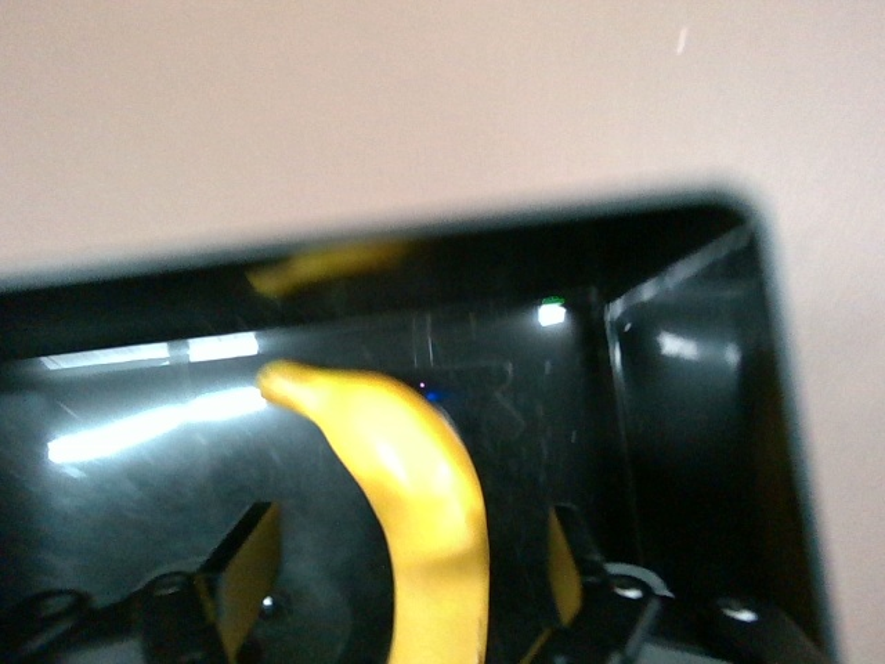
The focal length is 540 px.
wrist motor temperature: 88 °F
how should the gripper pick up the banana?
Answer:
gently, across its middle
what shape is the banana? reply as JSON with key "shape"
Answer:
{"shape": "curved"}
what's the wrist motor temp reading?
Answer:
The wrist motor is at 88 °F.
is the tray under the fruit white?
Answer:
no, the tray is black
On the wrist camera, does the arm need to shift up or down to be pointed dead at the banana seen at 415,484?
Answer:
up
